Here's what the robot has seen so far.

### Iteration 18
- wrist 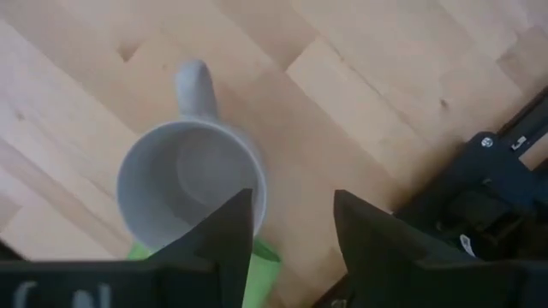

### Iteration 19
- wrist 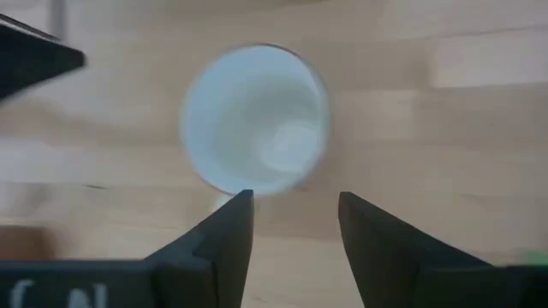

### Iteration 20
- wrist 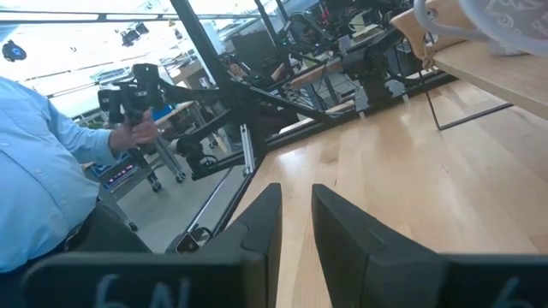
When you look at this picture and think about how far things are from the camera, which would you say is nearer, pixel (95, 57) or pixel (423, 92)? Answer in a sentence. Between pixel (95, 57) and pixel (423, 92), the one that comes first in depth is pixel (423, 92).
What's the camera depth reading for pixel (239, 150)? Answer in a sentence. Along the camera's viewing axis, pixel (239, 150) is 889 mm out.
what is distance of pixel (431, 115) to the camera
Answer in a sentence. From the viewpoint of this photo, pixel (431, 115) is 538 mm away.
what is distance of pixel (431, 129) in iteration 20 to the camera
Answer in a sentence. The distance from the camera to pixel (431, 129) in iteration 20 is 494 mm.
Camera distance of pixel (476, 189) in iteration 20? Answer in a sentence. Pixel (476, 189) in iteration 20 sits 323 mm from the camera.
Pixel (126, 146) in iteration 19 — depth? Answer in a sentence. Pixel (126, 146) in iteration 19 has a depth from the camera of 321 mm.
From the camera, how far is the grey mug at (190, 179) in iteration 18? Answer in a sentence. From the lens, the grey mug at (190, 179) in iteration 18 is about 247 mm away.
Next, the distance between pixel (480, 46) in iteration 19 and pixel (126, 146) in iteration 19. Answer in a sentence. The actual distance between pixel (480, 46) in iteration 19 and pixel (126, 146) in iteration 19 is close to 371 mm.
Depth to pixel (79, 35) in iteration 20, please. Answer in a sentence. The distance from the camera to pixel (79, 35) in iteration 20 is 3814 mm.
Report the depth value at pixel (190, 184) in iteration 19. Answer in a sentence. Pixel (190, 184) in iteration 19 sits 299 mm from the camera.
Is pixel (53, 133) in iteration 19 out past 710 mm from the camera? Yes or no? no
